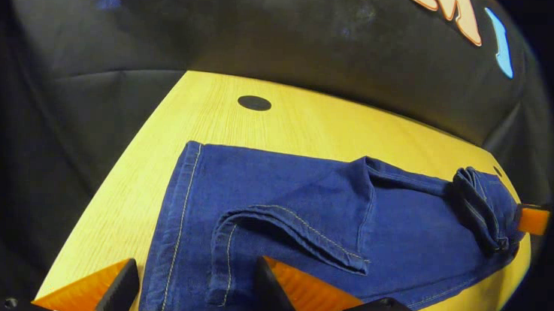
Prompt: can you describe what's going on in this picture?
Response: a blue denim garment is lying partly folded and rumpled on a light wooden table, with dark material behind it. orange-tipped gripper fingers show at the bottom, and there's another orange piece at the right edge. a few colourful shapes are partly visible at the top right.

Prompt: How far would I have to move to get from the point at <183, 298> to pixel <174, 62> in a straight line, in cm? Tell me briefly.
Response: Estimated: 47.1 cm.

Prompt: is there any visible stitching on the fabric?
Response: yes, there are lines of pale stitching running along its hems.

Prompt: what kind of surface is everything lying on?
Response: a light wood-look tabletop

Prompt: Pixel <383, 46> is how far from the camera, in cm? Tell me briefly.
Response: About 42.6 cm.

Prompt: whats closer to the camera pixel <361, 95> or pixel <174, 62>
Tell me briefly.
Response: Pixel <174, 62> is closer.

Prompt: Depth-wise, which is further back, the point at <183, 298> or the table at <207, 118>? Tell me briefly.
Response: My answer is the table.

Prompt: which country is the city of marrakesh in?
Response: marrakesh is in morocco.

